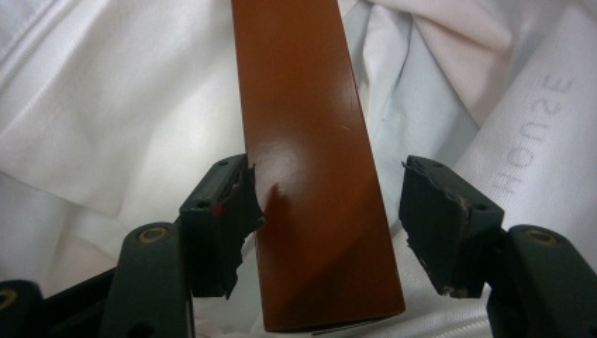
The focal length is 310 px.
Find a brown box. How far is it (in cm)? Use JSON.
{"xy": [310, 157], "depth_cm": 12.2}
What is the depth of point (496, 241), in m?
0.07
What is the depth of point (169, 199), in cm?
20.0
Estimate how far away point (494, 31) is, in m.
0.17
